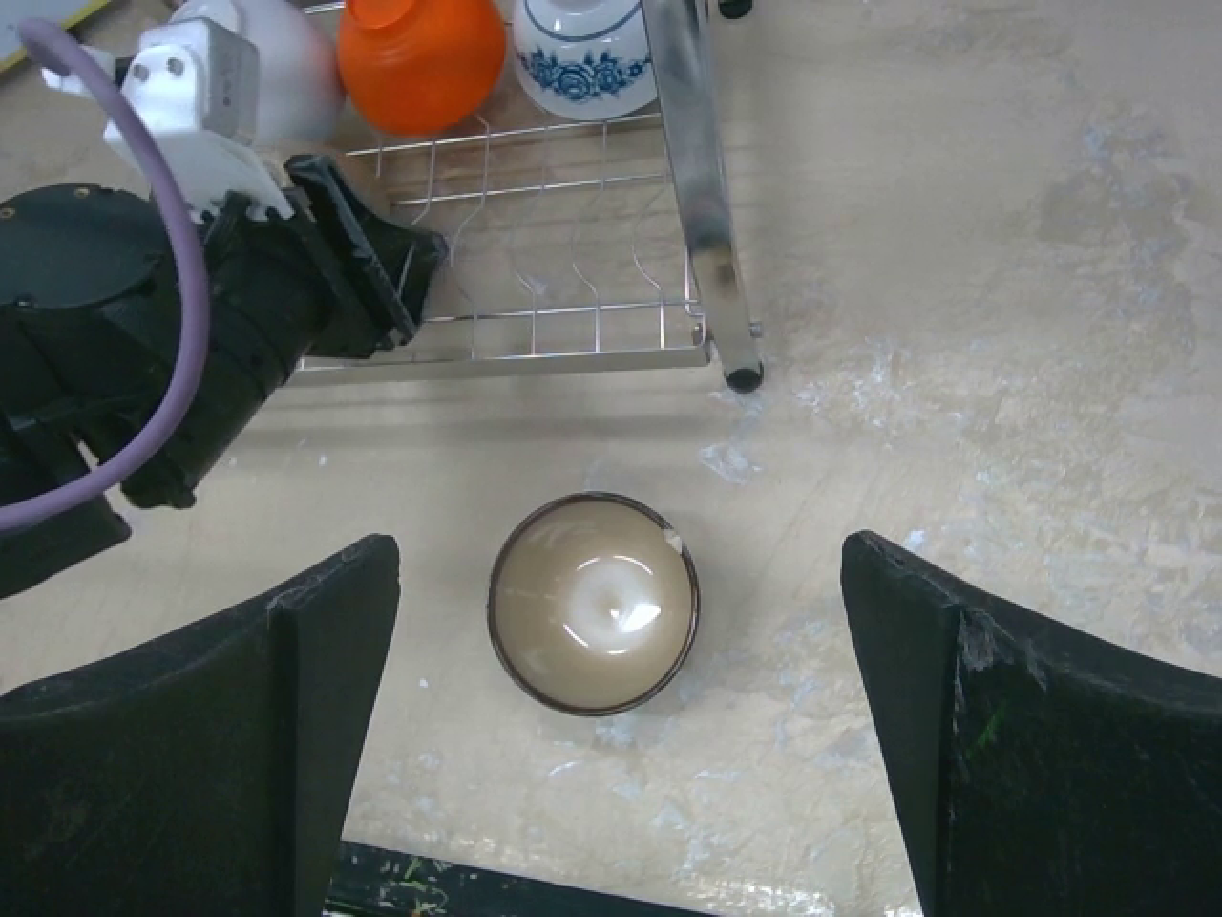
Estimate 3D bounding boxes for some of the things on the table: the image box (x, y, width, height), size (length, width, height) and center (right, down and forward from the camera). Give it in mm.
beige bowl: [489, 493, 210, 223]; [110, 105, 55]; [-5, 79, 412] mm

